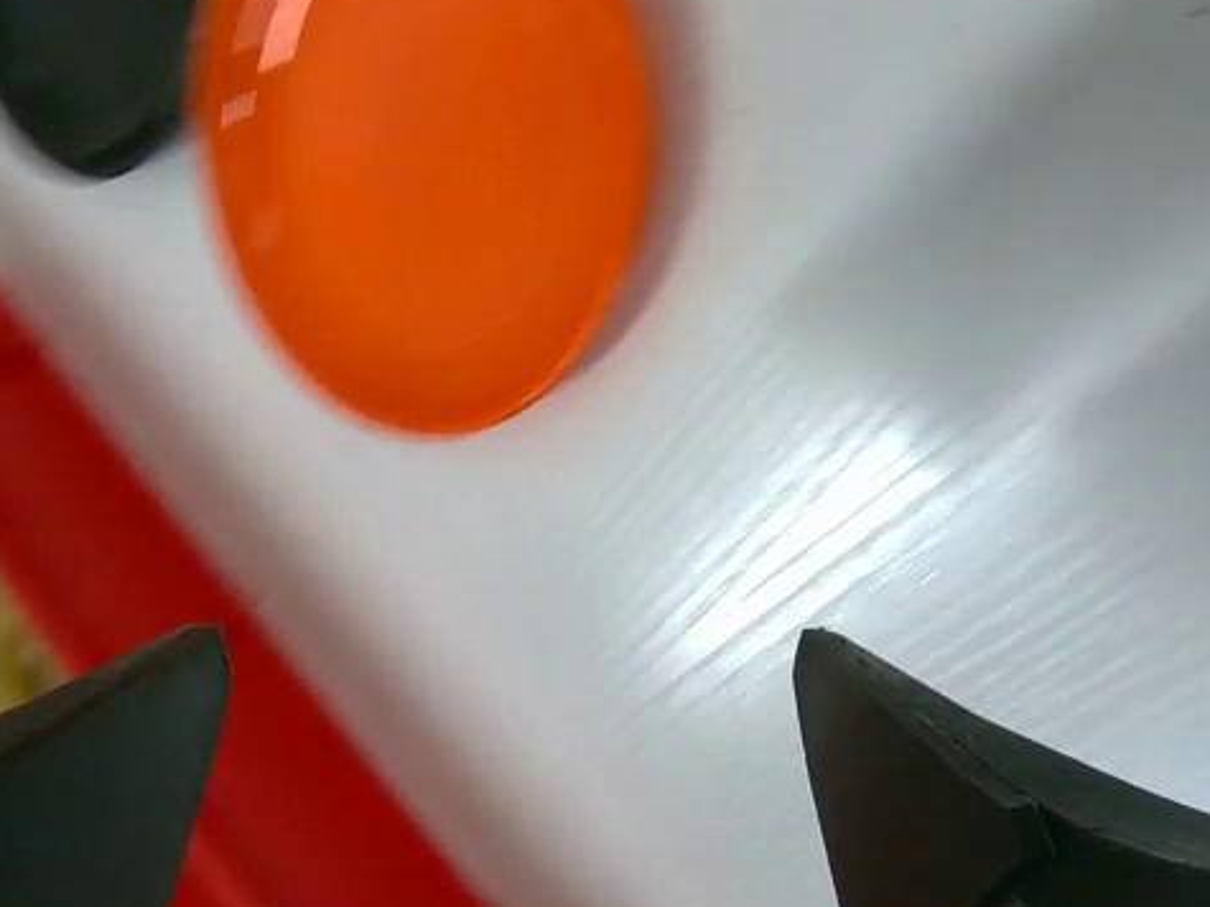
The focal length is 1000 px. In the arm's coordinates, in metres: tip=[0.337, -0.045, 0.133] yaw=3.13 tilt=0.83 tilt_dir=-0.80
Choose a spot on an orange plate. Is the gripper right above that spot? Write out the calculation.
Orange plate: at (424, 100)
Where the gripper would land: (813, 491)
Offset right in the image: about -0.110 m
Offset up in the image: about 0.089 m
Image right, in the arm's axes = (cos(yaw), sin(yaw)) = (cos(3.13), sin(3.13)) = (-1.000, 0.012)
Image up, in the arm's axes = (-sin(yaw), cos(yaw)) = (-0.012, -1.000)
Move = offset right * image right + offset up * image up = -0.110 * (-1.000, 0.012) + 0.089 * (-0.012, -1.000) = (0.109, -0.090) m
Target = tip + move = (0.337, -0.045) + (0.109, -0.090) = (0.446, -0.135) m
Distance to move = sqrt(0.109^2 + (-0.090)^2) = 0.141 m
Lined up (within 0.02 m)? 0.141 >= 0.02, so no
